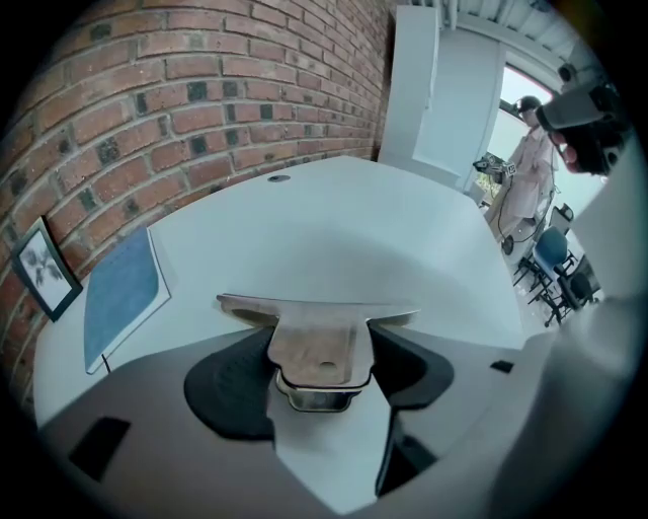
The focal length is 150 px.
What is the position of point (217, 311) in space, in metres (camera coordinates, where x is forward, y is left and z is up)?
(0.114, 0.093, -0.049)

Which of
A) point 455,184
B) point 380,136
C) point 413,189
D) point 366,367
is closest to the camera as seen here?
point 366,367

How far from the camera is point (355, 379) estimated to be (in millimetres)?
63

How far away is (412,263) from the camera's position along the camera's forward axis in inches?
6.76

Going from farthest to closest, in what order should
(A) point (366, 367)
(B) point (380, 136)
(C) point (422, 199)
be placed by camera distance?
(B) point (380, 136) > (C) point (422, 199) > (A) point (366, 367)

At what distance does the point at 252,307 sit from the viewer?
97 mm

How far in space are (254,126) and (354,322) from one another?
1.551 feet

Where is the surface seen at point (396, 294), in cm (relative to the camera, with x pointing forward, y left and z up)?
(13.9, -7.1, -3.8)

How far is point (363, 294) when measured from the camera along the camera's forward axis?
0.139m

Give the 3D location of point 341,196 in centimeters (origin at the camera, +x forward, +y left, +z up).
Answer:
(29.6, -3.7, 12.2)

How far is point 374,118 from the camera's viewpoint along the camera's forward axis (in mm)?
789

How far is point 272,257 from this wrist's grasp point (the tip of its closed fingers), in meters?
0.099

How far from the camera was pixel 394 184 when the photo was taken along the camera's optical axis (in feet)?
1.275

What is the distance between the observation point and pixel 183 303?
0.114 meters

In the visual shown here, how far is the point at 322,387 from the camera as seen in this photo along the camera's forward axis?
62 mm

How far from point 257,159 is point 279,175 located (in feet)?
0.273

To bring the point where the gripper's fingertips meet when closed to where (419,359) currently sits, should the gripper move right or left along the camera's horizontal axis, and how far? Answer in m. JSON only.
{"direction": "right", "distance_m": 0.031}

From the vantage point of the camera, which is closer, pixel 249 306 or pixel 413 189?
pixel 249 306

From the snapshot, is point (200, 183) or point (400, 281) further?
point (200, 183)

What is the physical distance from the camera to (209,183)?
28.7 cm

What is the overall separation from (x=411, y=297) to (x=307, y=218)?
0.175 metres

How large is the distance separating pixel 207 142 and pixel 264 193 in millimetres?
181

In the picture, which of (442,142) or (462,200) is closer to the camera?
(462,200)

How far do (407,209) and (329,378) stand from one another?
31.4cm

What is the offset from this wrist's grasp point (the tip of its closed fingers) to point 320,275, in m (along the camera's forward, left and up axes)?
(0.042, 0.011, 0.034)

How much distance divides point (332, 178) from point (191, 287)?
0.379 metres

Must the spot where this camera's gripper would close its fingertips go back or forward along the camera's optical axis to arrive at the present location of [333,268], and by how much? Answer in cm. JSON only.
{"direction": "forward", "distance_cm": 5.0}
